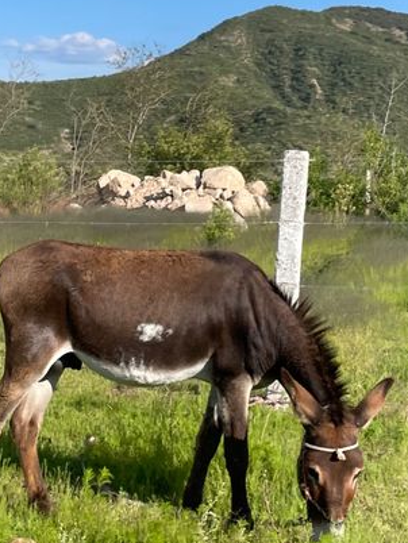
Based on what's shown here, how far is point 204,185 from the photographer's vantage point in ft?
44.4

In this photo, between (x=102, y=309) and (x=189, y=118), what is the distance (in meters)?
14.3

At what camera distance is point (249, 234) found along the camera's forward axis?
892cm

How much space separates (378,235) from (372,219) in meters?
1.08

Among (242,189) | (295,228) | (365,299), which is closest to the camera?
(295,228)

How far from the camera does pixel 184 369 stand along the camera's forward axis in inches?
175

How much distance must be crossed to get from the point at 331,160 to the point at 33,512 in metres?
14.2

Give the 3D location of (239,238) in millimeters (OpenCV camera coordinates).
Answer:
(387, -361, 8795)

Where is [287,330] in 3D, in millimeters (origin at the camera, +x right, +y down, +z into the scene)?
(456, 322, 4501)

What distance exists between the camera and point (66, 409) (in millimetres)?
6217

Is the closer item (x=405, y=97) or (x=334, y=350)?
(x=334, y=350)

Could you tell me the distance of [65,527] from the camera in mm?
3940

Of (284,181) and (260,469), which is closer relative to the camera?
(260,469)

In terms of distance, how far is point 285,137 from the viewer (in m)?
31.1

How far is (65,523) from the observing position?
392 centimetres

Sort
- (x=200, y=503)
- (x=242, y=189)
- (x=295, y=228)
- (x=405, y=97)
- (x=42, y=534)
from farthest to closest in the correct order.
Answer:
(x=405, y=97) > (x=242, y=189) > (x=295, y=228) > (x=200, y=503) > (x=42, y=534)

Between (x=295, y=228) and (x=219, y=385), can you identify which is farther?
(x=295, y=228)

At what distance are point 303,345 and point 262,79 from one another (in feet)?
140

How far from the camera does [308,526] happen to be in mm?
3966

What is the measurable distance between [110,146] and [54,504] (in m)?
9.81

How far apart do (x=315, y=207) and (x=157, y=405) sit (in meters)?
5.41

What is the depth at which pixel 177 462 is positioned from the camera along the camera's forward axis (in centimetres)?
520

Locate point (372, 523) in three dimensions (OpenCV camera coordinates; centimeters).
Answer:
(100, 150, 497)
